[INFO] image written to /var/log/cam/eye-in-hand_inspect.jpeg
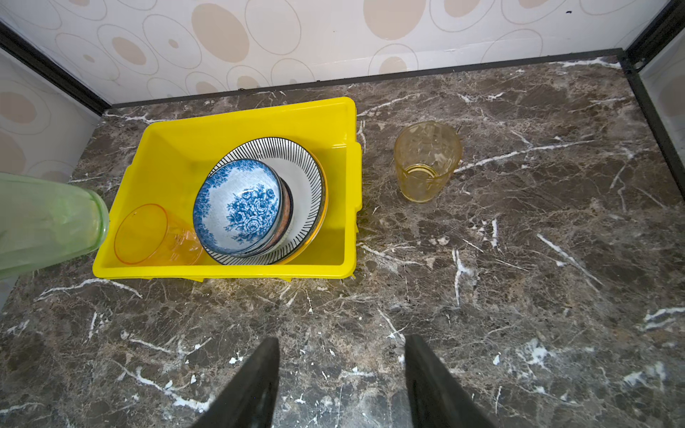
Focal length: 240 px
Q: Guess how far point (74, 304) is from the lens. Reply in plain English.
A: The depth at point (74, 304) is 429 millimetres.
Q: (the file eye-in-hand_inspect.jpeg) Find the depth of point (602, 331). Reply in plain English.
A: Measured from the camera, point (602, 331) is 283 millimetres away.
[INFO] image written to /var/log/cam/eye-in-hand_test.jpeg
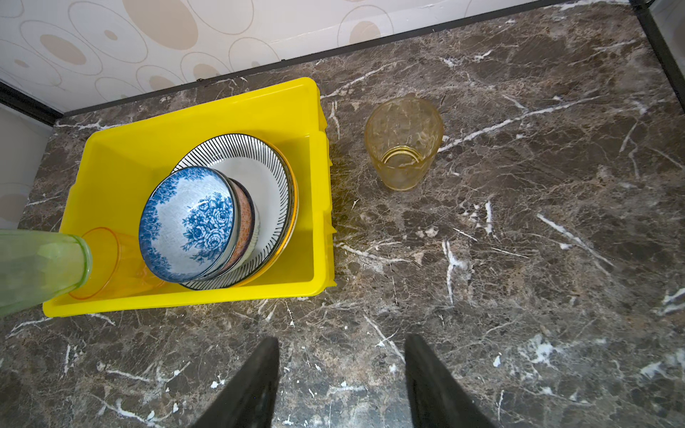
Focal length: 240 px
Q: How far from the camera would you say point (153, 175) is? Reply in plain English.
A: The z-distance from the camera to point (153, 175) is 437 millimetres.
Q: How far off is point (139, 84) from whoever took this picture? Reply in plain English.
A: The range from the camera to point (139, 84) is 528 millimetres.
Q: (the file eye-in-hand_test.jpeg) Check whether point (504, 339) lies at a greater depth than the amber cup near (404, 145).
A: Nope
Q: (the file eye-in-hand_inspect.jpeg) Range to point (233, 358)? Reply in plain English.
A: Point (233, 358) lies at roughly 348 millimetres from the camera.
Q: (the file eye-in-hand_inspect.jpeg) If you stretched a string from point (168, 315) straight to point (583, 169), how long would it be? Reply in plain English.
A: The 3D distance between point (168, 315) and point (583, 169) comes to 673 millimetres.
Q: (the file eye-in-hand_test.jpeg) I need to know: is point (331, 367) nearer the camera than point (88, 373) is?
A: Yep
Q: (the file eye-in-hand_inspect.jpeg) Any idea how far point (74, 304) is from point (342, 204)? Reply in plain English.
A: Taking depth into account, point (74, 304) and point (342, 204) are 508 millimetres apart.
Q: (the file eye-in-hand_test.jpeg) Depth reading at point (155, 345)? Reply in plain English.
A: Relative to the camera, point (155, 345) sits at a depth of 356 millimetres.
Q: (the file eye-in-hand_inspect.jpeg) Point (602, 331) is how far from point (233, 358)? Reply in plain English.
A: Point (233, 358) and point (602, 331) sit about 474 millimetres from each other.
